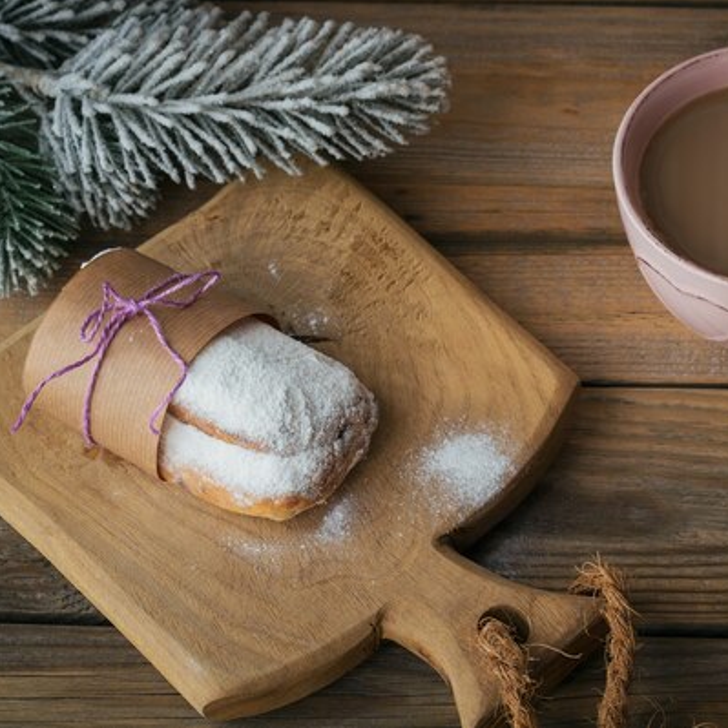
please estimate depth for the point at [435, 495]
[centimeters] It's 64.5 cm away.
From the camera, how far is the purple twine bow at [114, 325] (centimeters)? It's roughly 63.3 cm from the lens.
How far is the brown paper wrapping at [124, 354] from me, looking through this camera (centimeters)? The depth is 63.2 cm.
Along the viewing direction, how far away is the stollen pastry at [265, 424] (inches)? Roughly 24.4 in.
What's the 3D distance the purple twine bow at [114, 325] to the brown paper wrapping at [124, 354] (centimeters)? Looks like 1.0 cm.
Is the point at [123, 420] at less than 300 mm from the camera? no
